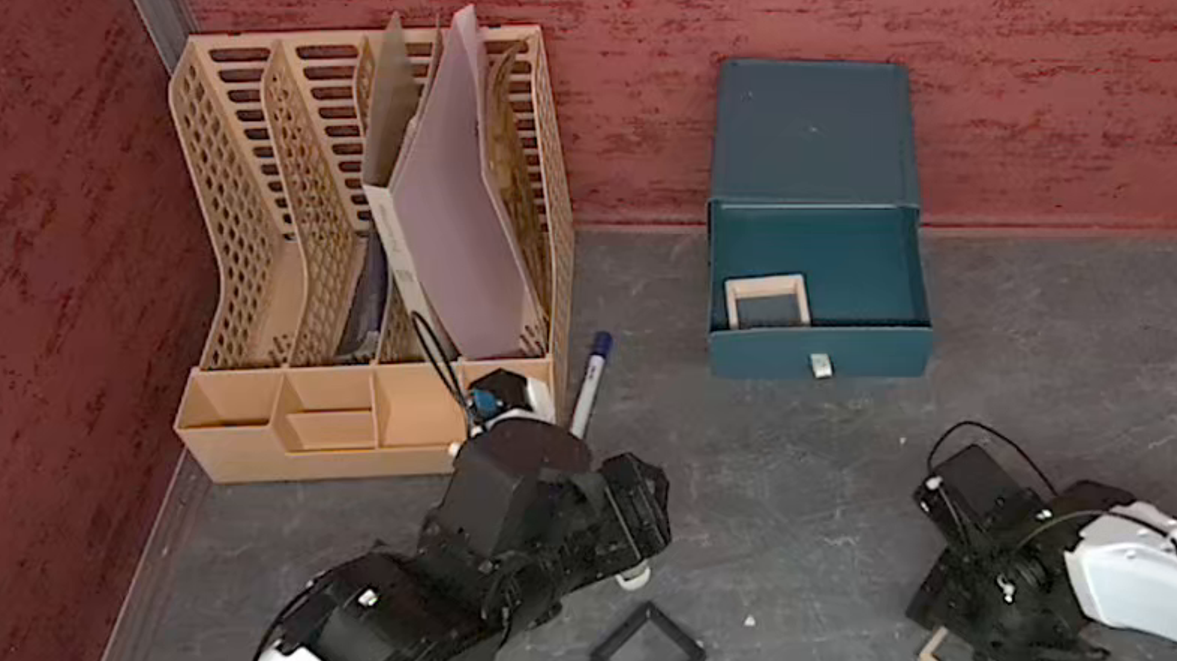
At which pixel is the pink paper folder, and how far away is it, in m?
(456, 189), 0.854 m
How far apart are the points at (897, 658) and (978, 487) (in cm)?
24.8
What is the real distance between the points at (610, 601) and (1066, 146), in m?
0.68
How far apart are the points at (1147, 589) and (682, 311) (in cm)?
65.2
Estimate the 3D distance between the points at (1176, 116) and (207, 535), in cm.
105.2
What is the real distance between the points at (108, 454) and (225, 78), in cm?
37.0
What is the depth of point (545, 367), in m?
1.00
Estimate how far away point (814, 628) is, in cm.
93.7
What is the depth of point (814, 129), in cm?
101.7
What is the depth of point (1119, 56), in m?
1.09
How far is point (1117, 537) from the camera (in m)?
0.63
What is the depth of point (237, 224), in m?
1.10
